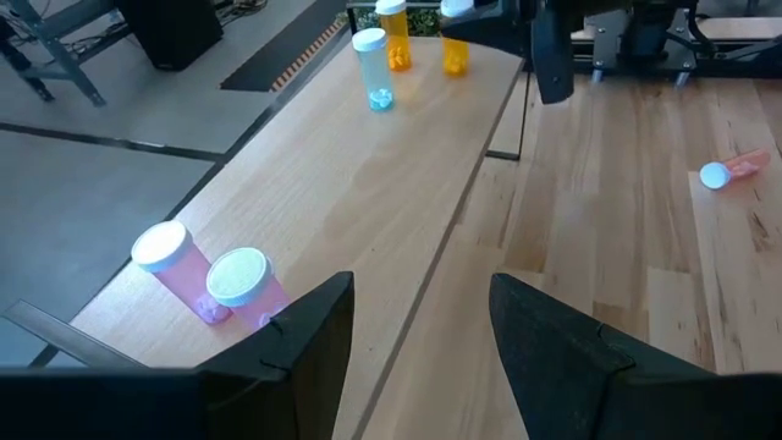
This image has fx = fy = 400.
Input: Is 87 mm more than the distance from the fingertips to the pink bottle at column 166, row 254?
Output: No
